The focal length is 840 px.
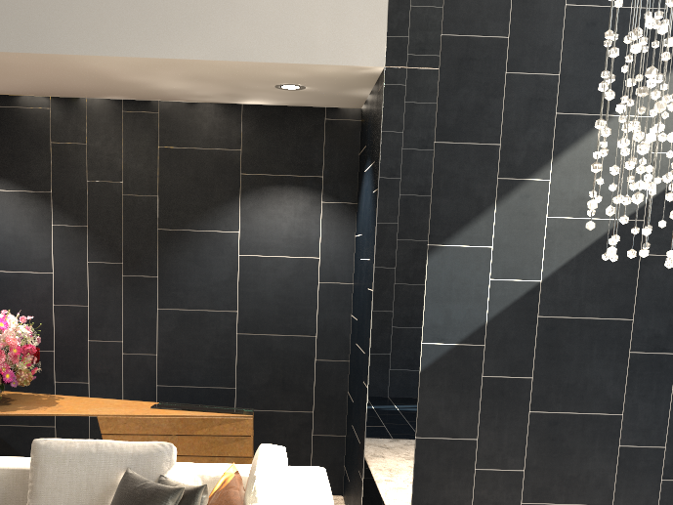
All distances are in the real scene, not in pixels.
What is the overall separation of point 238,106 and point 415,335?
7.31 ft

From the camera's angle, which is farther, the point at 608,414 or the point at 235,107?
the point at 235,107

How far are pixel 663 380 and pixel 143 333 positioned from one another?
3.49 metres

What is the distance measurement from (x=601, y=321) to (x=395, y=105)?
1698 millimetres

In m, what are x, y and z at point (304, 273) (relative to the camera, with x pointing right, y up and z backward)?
(-0.23, -0.15, -6.15)

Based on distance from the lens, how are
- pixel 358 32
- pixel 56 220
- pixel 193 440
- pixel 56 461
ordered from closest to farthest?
1. pixel 56 461
2. pixel 358 32
3. pixel 193 440
4. pixel 56 220

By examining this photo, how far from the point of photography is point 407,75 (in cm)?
490

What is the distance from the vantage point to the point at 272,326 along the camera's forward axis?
20.1 feet

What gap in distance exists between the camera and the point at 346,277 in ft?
20.2

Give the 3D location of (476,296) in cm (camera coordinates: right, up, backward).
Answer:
(80, -26, -492)

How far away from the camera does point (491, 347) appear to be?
4923mm

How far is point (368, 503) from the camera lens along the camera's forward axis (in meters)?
4.87

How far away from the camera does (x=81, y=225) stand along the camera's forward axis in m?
6.04

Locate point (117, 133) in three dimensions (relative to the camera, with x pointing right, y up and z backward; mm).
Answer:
(-1529, 815, -6062)

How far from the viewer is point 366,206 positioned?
5459 millimetres

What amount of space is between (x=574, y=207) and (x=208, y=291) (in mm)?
2581

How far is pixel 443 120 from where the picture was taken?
16.1 ft

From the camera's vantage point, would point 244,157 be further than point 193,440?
Yes

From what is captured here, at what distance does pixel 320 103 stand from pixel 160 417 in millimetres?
2395

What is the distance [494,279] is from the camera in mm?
4928

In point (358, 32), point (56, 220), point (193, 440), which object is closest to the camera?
point (358, 32)

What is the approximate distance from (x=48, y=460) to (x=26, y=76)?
261 centimetres

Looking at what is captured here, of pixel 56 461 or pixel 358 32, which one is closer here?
pixel 56 461
